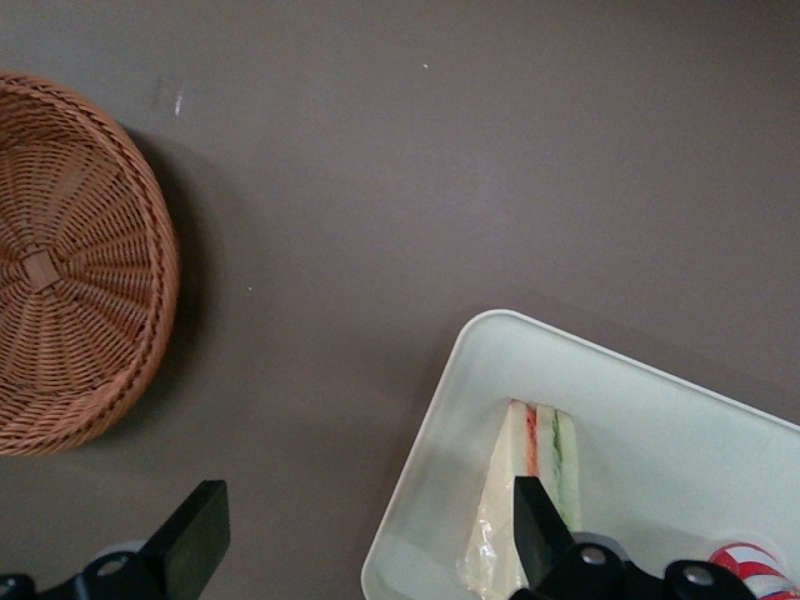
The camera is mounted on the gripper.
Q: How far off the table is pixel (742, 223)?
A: 0 cm.
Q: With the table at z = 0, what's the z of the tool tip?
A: 22 cm.
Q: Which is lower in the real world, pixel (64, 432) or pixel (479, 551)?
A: Pixel (479, 551).
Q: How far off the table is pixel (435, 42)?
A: 0 cm.
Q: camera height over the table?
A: 37 cm.
